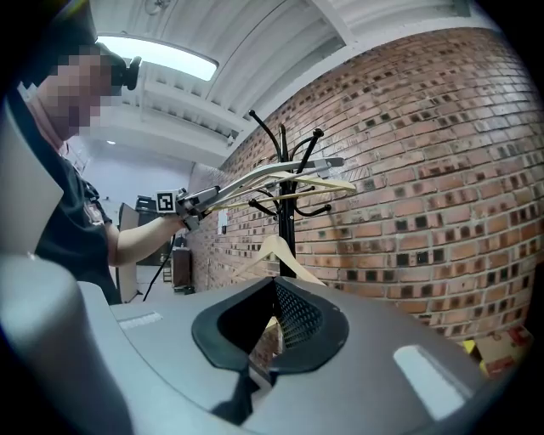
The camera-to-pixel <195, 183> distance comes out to 349.1 cm.
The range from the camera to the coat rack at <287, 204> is 39.4 cm.
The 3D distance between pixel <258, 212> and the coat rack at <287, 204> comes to 61.7 cm.
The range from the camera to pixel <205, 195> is 35.5 cm.
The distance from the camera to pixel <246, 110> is 140.6 cm.
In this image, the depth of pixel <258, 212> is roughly 98.6 cm.
